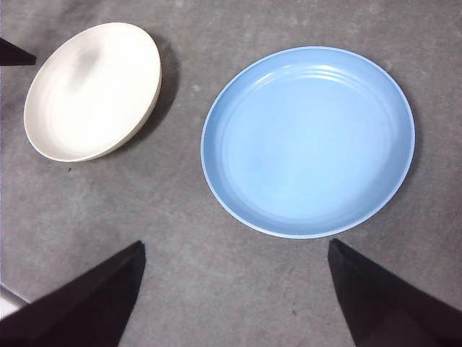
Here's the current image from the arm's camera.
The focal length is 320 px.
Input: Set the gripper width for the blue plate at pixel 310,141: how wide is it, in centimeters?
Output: 19.7 cm
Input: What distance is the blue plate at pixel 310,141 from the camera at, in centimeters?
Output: 32.7 cm
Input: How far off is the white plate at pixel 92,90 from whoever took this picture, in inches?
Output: 17.1 in
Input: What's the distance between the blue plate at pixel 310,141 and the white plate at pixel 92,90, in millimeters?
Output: 297 mm
